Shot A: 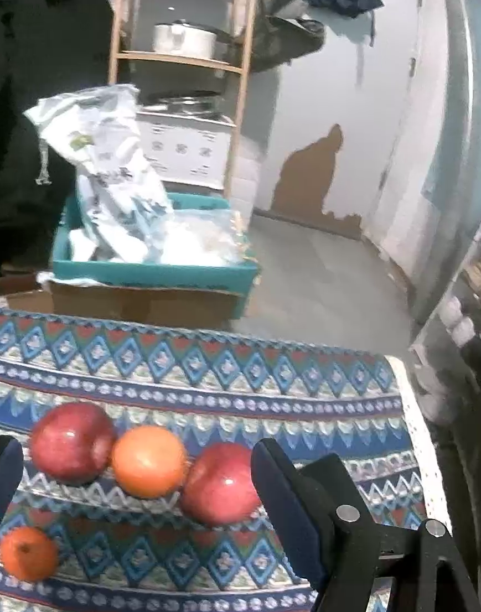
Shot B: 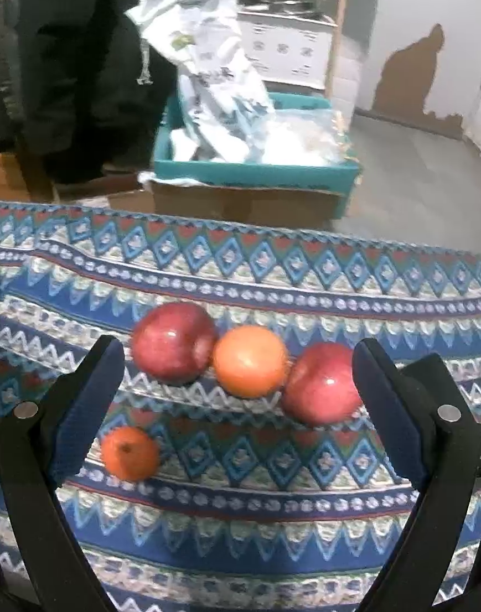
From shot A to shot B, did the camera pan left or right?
left

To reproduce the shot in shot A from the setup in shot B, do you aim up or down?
up

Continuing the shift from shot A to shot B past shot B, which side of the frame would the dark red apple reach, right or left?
right

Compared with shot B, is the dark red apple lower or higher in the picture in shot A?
lower

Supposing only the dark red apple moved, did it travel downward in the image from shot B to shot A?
yes

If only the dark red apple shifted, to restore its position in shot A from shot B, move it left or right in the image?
left

